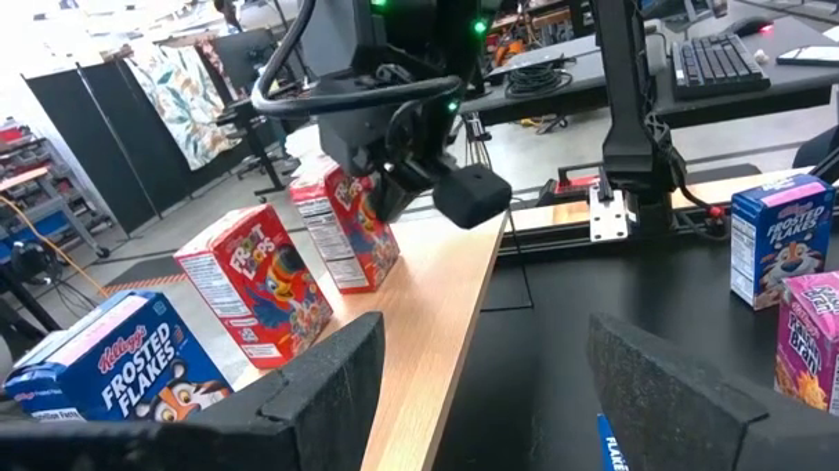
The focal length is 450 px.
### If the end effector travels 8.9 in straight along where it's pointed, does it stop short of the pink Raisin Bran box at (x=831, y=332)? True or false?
False.

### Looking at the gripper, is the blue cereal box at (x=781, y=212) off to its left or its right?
Right.

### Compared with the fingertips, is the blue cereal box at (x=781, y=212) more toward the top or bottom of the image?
Top.

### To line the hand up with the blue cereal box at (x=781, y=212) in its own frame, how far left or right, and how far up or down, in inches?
11.8 in to the right, then 2.0 in down.

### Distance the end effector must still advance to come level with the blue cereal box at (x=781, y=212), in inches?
12.0 in.

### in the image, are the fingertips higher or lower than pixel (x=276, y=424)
Higher.

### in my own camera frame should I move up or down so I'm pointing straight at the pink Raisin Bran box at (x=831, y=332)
Down.

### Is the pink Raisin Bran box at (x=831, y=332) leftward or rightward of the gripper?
Right.

